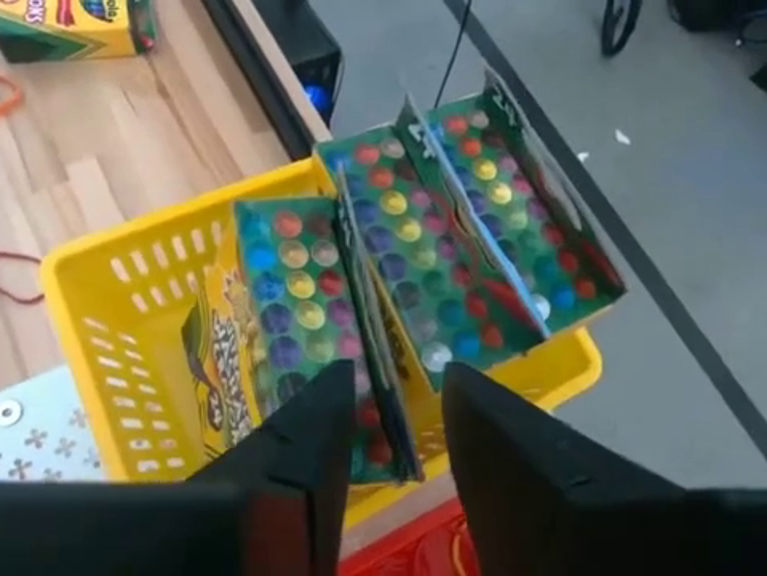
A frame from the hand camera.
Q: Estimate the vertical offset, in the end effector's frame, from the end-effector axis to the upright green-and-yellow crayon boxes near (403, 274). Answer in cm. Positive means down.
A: -1.5
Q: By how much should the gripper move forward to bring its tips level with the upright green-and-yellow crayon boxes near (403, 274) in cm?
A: 2.5
